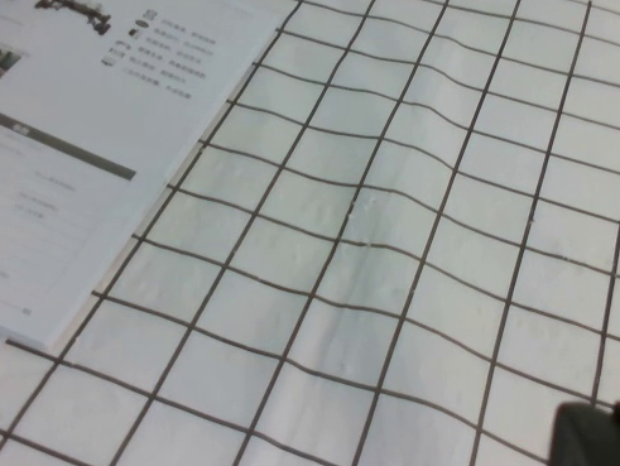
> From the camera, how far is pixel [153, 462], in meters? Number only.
0.322
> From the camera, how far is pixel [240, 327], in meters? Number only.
0.367
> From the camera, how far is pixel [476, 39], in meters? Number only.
0.520
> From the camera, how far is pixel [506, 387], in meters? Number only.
0.358
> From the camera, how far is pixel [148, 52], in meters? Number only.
0.480
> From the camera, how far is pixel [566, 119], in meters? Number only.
0.478
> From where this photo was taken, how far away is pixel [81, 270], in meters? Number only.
0.376
